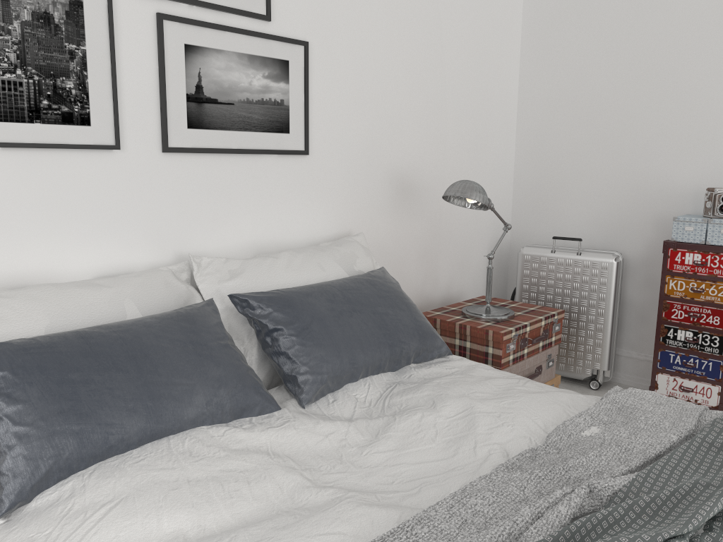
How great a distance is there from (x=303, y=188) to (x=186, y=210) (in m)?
0.61

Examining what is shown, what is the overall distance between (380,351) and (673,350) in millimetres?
1954

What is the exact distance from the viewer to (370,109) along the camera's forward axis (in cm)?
309

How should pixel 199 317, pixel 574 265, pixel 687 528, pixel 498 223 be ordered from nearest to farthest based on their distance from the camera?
pixel 687 528 < pixel 199 317 < pixel 574 265 < pixel 498 223

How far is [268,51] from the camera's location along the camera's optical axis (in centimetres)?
259

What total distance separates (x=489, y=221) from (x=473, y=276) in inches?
14.8

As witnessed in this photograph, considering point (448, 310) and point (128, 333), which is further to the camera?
point (448, 310)

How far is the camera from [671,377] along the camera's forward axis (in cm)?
340

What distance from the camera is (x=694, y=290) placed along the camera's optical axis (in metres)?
3.26

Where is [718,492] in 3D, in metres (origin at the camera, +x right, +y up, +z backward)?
(0.81, -0.50, -1.42)

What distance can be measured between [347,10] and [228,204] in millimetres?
1105

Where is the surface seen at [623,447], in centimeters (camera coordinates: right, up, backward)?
(72, -48, -171)

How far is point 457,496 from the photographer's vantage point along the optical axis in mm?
1447

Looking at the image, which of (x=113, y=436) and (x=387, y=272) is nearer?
(x=113, y=436)

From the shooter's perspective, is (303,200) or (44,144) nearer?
(44,144)

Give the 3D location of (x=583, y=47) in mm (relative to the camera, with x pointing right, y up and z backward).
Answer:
(1343, 1351, -3786)

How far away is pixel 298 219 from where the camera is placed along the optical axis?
284 cm

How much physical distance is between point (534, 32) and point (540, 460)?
10.3 ft

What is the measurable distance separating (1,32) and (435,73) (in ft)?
7.21

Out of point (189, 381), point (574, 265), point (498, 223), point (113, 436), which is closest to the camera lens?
point (113, 436)

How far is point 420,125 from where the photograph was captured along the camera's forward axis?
3403 mm

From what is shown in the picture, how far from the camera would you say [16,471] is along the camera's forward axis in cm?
142

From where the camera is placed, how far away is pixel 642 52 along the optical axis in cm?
357
